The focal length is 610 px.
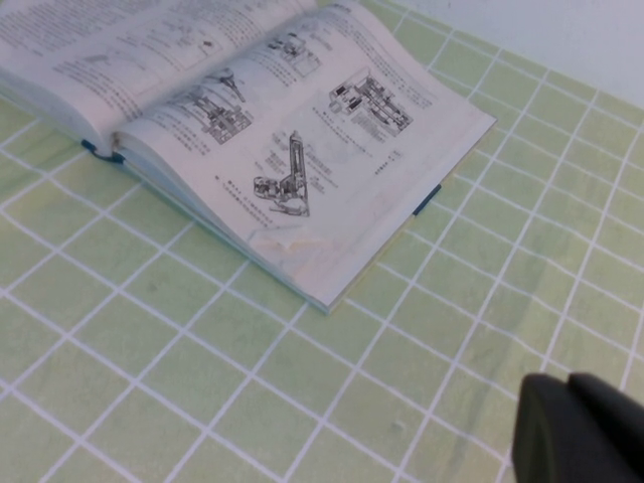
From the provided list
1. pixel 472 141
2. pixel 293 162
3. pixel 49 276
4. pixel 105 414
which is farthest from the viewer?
pixel 472 141

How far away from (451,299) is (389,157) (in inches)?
5.10

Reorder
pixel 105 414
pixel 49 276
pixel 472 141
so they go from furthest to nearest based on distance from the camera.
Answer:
1. pixel 472 141
2. pixel 49 276
3. pixel 105 414

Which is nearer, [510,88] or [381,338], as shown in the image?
[381,338]

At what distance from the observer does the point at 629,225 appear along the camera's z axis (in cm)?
48.5

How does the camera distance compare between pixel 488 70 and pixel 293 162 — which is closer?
pixel 293 162

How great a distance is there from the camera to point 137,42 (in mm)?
479

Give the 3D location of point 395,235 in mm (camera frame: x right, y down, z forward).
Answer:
(54, -14, 434)

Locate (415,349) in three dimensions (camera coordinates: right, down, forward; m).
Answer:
(0.059, 0.059, 0.381)

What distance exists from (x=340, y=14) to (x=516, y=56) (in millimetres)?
181

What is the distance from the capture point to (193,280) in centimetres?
38.5

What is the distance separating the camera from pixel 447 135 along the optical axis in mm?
510

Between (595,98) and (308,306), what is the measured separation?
0.372m

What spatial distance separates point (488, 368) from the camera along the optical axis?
1.249 feet

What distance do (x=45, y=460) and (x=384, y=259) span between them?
0.776 feet

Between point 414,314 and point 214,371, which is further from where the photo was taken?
point 414,314

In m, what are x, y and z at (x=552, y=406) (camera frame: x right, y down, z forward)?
(0.038, 0.025, 0.100)

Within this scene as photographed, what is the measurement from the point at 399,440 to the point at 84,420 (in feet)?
0.558

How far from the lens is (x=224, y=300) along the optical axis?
0.380 meters

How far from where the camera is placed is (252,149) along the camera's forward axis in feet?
1.409

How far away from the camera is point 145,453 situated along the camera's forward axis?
0.316 meters

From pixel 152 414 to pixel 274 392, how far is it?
0.067 meters

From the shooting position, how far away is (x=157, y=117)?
1.363 feet
